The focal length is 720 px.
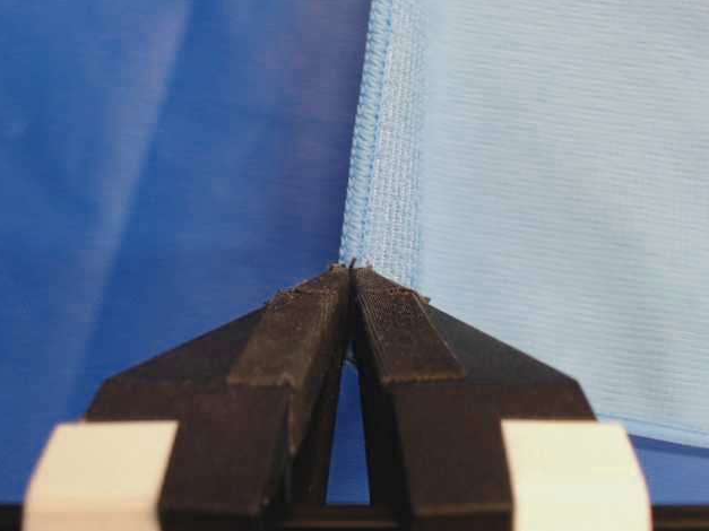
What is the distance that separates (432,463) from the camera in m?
0.074

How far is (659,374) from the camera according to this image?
0.581ft

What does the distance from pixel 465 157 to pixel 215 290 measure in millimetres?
76

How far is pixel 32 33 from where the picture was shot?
210mm

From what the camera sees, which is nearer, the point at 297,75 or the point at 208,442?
the point at 208,442

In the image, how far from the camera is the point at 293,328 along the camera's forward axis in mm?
115

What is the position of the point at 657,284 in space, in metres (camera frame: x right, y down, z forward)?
(0.077, 0.005, 0.183)

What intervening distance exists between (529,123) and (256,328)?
0.114 m

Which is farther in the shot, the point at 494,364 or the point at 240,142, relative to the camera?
the point at 240,142

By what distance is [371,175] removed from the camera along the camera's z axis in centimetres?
17.0

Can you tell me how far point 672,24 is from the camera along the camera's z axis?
20.1 centimetres

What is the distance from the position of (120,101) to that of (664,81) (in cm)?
15.2

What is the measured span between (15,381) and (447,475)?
154mm

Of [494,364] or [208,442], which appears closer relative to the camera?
[208,442]

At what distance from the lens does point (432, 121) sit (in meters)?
0.197

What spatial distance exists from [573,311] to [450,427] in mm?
113

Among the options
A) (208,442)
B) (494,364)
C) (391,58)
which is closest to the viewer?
(208,442)

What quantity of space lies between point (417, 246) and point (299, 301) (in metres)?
0.058

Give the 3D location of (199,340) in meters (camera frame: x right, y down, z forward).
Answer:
(-0.023, 0.011, 0.108)

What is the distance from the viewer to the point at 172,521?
0.066m

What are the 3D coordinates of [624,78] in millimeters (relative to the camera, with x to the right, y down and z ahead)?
(74, -51, 198)

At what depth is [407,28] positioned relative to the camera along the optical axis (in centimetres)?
19.2

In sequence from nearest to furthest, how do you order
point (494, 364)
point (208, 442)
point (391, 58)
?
point (208, 442) → point (494, 364) → point (391, 58)
